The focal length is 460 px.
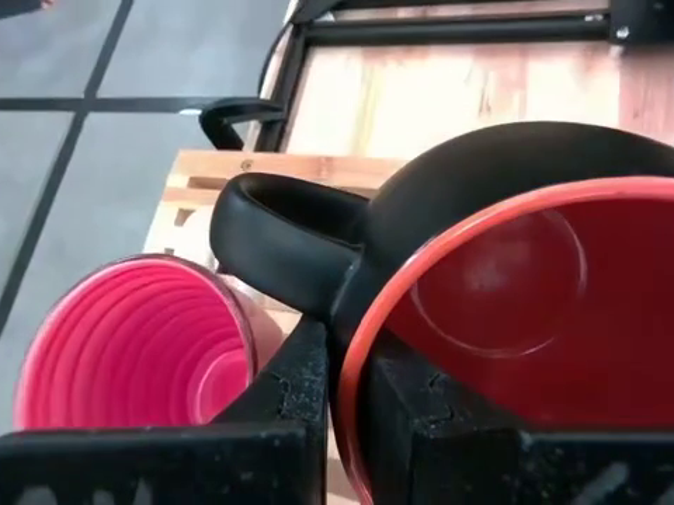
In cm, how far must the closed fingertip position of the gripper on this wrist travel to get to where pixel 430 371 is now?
3.7

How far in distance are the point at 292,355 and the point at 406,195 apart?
0.132 ft

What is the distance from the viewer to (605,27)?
1.483ft

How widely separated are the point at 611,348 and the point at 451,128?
1.196ft

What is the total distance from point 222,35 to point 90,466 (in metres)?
1.757

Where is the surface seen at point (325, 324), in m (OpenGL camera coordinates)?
(-0.003, -0.016, -0.098)

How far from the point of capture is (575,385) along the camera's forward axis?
13.7 cm

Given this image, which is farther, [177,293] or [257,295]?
[257,295]

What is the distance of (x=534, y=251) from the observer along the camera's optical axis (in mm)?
134

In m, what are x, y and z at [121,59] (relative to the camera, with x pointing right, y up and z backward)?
(-0.817, 0.731, -1.648)

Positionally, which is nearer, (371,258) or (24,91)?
(371,258)

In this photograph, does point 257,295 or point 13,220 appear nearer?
point 257,295

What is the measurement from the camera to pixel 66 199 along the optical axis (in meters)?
1.469

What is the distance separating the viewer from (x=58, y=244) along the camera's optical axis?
1409 mm

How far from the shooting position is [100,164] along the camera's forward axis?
1.490m

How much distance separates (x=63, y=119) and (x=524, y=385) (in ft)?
6.265

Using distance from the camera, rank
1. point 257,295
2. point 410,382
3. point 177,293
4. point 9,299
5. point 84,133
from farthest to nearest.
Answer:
point 84,133 > point 9,299 > point 257,295 > point 177,293 > point 410,382

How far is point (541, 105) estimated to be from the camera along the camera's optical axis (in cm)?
45.0

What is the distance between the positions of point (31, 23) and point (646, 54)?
2.356m

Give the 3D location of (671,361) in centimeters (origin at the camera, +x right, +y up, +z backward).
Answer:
(8.7, -2.9, -12.6)

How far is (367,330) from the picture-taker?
0.083 metres

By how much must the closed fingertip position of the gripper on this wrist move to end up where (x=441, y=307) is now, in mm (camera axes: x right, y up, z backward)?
(31, 3, -33)

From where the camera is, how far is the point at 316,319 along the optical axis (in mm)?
102

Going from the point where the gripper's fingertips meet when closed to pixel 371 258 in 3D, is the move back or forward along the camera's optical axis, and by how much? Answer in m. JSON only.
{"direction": "back", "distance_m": 0.019}

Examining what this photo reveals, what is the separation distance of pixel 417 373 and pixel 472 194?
0.109 ft

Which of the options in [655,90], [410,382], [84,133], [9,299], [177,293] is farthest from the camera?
[84,133]

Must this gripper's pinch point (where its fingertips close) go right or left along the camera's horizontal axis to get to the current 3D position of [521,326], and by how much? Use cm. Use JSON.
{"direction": "right", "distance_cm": 5.5}
